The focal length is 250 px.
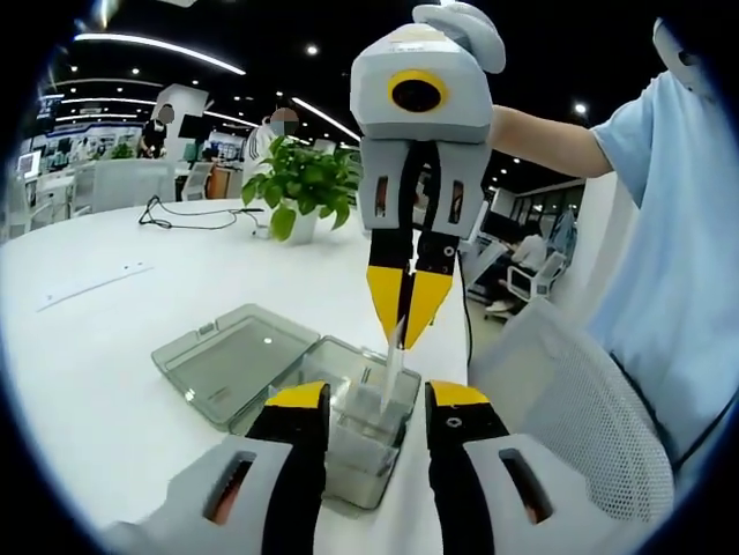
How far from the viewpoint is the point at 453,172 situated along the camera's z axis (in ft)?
0.41

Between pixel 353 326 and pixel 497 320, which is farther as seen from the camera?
pixel 497 320

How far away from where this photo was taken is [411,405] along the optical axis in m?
0.20

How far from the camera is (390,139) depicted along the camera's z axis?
0.444 feet

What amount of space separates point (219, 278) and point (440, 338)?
0.42 meters

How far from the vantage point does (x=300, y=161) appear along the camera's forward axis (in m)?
0.60

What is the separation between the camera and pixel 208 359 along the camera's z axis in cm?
19.0

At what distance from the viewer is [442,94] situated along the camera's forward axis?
8.5 centimetres

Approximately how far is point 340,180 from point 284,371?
0.56 m

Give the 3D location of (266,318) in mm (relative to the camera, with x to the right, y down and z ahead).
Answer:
(-138, 54, 282)

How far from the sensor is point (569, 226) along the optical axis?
2.09 metres

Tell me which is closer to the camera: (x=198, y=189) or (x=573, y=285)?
(x=573, y=285)

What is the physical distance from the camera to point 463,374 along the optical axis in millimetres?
333

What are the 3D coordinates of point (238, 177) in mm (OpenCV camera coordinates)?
(-2363, -1693, 3472)

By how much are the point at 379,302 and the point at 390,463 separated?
0.12 m

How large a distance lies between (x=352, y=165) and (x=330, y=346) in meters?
0.59

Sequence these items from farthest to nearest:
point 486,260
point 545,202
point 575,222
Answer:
point 545,202, point 575,222, point 486,260

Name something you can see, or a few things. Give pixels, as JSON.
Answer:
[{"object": "clear divider", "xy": [397, 370]}]
